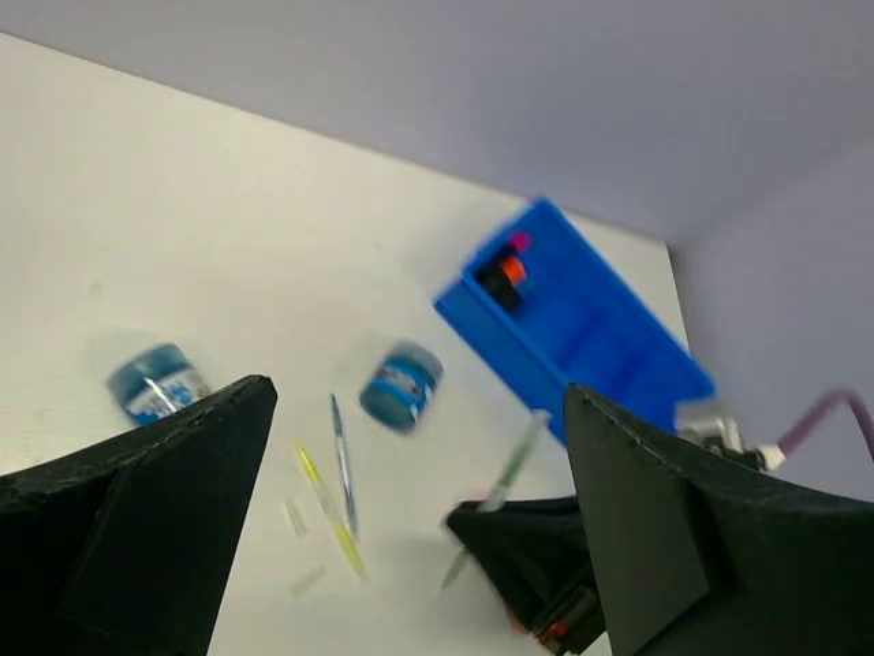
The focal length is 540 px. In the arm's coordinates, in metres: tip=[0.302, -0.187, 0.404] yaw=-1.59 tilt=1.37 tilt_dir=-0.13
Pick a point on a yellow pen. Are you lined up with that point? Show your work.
Yellow pen: pixel (329, 506)
Going straight down, the gripper lands at: (218, 529)
Gap right in the picture ≈ 0.097 m
Gap up in the picture ≈ 0.026 m
Picture right, in the arm's axes = (cos(yaw), sin(yaw)) = (cos(-1.59), sin(-1.59)) = (-0.019, -1.000)
Picture up, in the arm's axes = (-sin(yaw), cos(yaw)) = (1.000, -0.019)
Move = gap right × picture right + gap up × picture up = 0.097 × (-0.019, -1.000) + 0.026 × (1.000, -0.019) = (0.024, -0.097) m
Goal = tip + move = (0.302, -0.187) + (0.024, -0.097) = (0.326, -0.284) m
Length of the move = √(0.024² + (-0.097)²) = 0.100 m
Lined up (within 0.02 m)? 0.100 ≥ 0.02, so no
